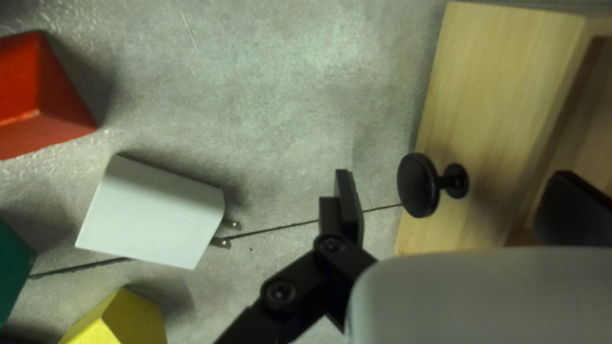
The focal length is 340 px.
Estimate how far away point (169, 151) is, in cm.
16.1
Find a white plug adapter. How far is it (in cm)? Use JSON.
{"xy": [153, 213], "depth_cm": 14.6}
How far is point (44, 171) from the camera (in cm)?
14.9
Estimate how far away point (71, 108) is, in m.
0.126
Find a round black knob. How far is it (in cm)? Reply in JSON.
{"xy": [418, 184], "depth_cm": 16.4}
